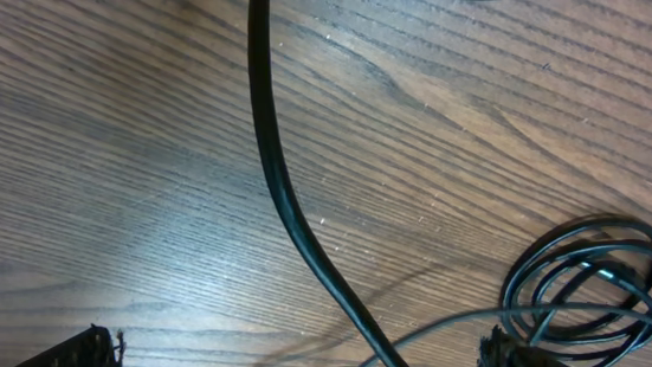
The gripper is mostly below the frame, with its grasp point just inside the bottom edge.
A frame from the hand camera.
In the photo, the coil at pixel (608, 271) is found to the right of the gripper.
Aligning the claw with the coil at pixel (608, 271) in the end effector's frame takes 18.7cm to the right and 6.1cm down.
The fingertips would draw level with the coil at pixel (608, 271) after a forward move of 12.3cm.
